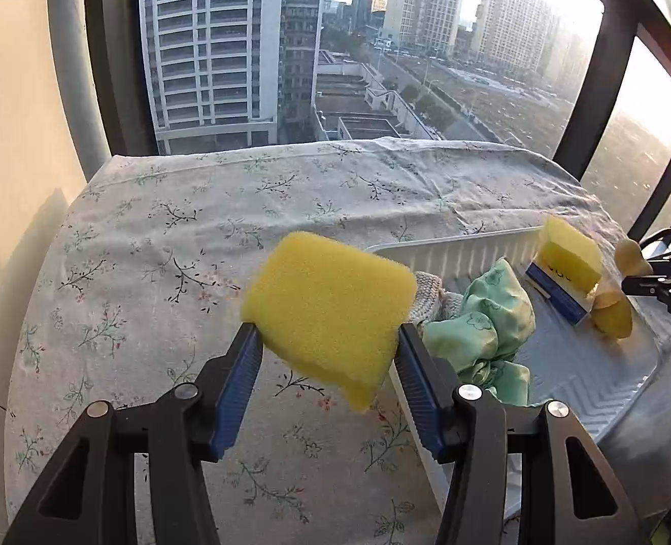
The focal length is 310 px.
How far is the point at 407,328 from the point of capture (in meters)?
0.114

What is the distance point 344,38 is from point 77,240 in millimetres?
580

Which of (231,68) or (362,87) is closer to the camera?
(231,68)

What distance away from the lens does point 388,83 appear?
1.943ft

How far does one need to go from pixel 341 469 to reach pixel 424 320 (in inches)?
4.04

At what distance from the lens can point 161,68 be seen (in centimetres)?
42.6

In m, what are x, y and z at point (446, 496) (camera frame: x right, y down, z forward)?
(0.054, 0.109, 0.117)

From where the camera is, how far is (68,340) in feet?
0.543

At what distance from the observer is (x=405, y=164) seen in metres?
0.367

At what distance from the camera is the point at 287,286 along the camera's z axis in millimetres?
123

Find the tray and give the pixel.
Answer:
(598, 374)

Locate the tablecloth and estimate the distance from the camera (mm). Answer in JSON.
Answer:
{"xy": [152, 212], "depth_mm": 263}

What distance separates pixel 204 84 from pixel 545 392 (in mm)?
683

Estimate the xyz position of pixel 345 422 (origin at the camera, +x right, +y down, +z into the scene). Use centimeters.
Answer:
(0.7, 8.8, 16.9)

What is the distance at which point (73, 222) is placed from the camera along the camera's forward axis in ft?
0.788

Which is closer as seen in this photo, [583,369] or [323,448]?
[323,448]

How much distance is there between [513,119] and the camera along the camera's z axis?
2.263 ft

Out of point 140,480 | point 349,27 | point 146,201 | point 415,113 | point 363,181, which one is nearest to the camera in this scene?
point 140,480

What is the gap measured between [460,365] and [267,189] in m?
0.243
